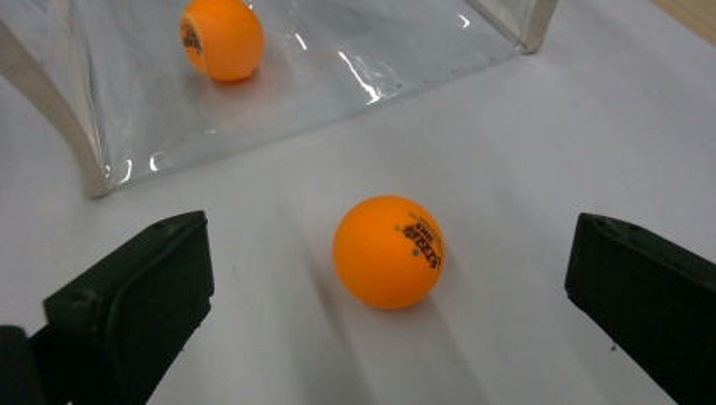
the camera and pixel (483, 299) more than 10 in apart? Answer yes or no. No.
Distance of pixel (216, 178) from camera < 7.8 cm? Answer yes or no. No.
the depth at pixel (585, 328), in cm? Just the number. 13.7
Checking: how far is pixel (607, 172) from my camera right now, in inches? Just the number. 6.8
